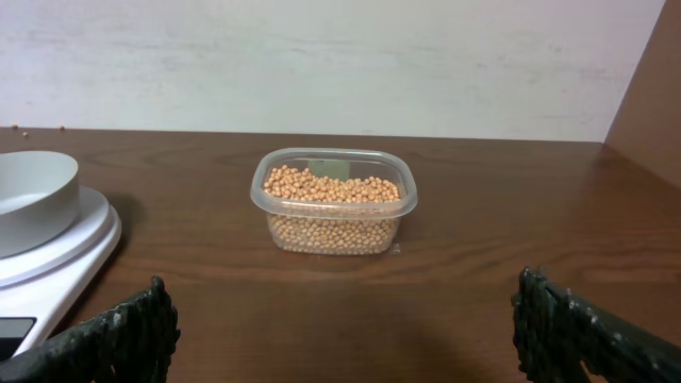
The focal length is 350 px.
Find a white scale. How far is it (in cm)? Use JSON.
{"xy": [48, 272], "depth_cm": 28.2}
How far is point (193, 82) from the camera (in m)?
0.56
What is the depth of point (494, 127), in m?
0.63
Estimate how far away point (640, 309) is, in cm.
30.9
